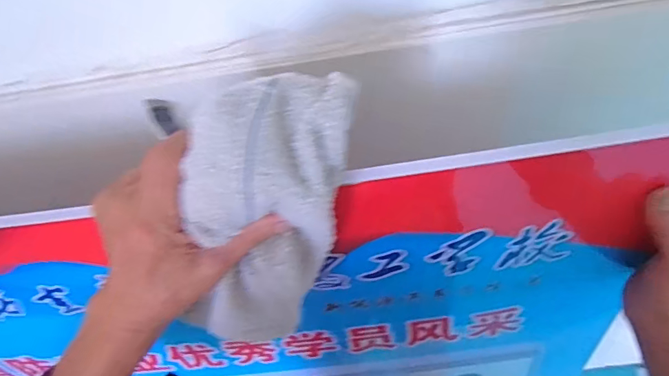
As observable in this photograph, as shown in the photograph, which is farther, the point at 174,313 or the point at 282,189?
the point at 174,313

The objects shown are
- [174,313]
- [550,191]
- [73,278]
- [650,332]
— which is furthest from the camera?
[550,191]

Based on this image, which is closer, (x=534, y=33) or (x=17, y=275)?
(x=17, y=275)

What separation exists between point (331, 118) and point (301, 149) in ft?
0.076

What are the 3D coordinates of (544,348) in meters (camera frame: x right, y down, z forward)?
(0.236, 0.181, 0.500)

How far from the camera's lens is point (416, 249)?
34.4 cm

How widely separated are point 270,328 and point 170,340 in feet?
0.598

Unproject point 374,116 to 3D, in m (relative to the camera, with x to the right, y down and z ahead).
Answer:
(0.041, -0.073, 0.448)

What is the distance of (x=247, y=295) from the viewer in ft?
1.013

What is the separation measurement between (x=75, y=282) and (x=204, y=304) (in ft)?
0.546

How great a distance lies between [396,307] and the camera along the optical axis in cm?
41.1

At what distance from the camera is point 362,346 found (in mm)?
462

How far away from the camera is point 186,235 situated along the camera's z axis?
253mm

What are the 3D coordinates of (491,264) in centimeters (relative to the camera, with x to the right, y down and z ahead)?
(12.8, 6.3, 36.3)

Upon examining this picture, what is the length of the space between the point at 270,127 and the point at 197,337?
0.301 m

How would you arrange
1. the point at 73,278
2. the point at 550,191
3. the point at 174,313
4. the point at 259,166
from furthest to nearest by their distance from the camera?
the point at 550,191
the point at 73,278
the point at 174,313
the point at 259,166

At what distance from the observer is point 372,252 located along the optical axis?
1.141 ft

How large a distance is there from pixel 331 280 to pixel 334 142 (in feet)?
0.526

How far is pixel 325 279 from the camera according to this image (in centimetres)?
36.7

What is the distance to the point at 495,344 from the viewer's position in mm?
493

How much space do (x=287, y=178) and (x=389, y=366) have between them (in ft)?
1.255

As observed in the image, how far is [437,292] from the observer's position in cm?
39.6

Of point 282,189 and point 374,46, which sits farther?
point 374,46
